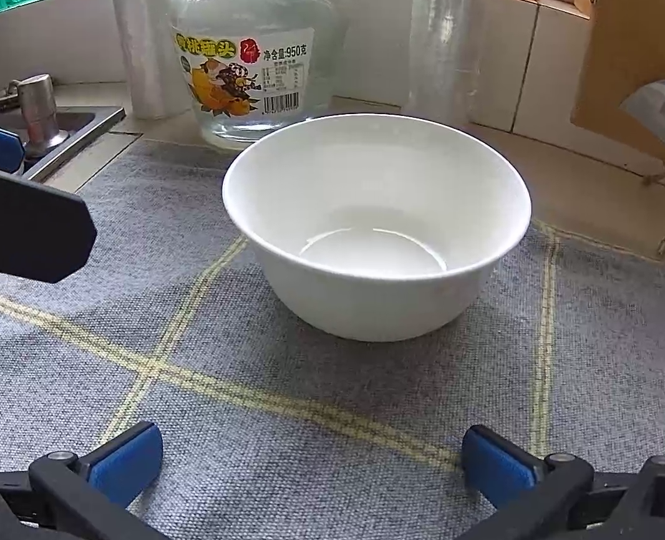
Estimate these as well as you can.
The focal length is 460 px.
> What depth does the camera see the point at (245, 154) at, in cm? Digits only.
17.7
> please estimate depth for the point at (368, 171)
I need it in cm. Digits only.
21.0
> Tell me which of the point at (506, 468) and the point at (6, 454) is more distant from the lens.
point at (6, 454)
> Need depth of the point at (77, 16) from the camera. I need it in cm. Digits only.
36.6
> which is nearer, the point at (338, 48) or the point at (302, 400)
point at (302, 400)
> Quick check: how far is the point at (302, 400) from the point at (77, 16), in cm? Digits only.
44.5
